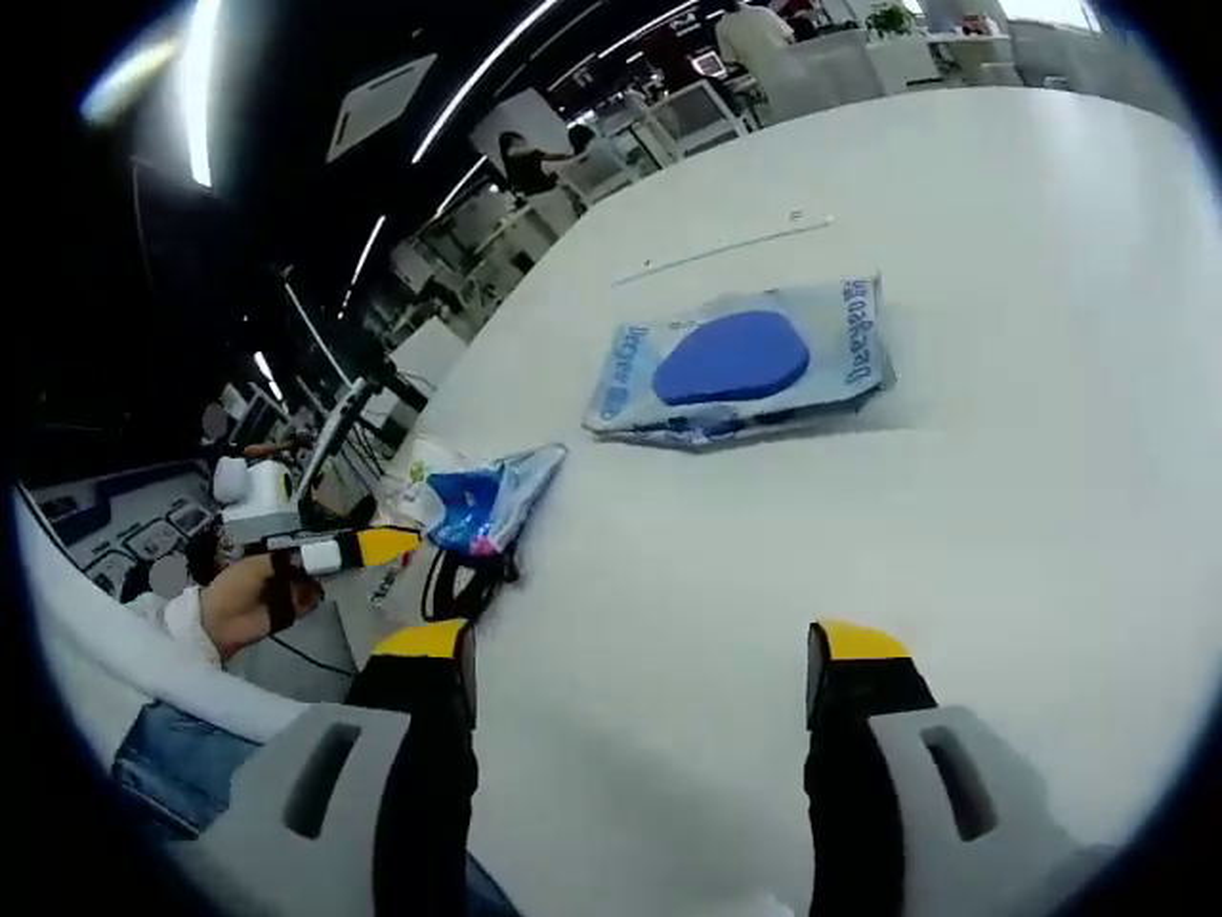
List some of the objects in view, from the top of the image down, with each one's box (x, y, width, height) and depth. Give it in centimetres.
- blue and white wipes pack: [582, 277, 310, 170]; 22.4 cm
- blue plastic snack bag: [426, 443, 141, 113]; 31.4 cm

